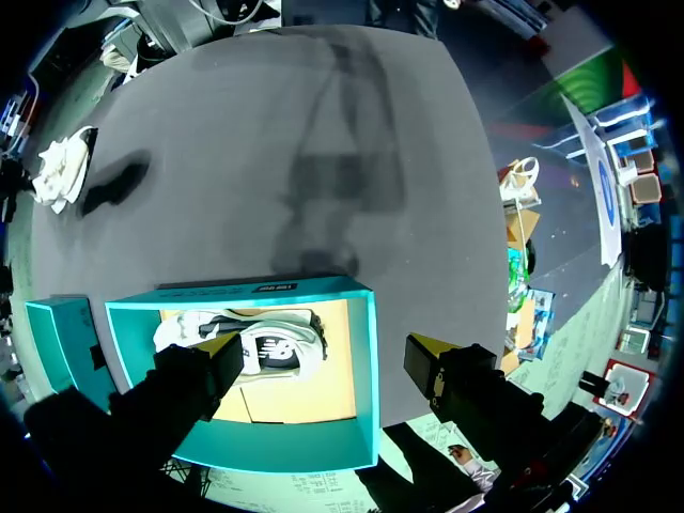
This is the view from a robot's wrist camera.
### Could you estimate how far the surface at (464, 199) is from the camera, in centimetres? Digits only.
39.1

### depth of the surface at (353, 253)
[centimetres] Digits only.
36.8

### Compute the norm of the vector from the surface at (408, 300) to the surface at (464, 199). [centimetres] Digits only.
23.2

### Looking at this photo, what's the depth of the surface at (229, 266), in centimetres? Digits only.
34.7

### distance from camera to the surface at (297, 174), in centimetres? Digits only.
35.6

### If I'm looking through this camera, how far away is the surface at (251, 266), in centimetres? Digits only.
35.1

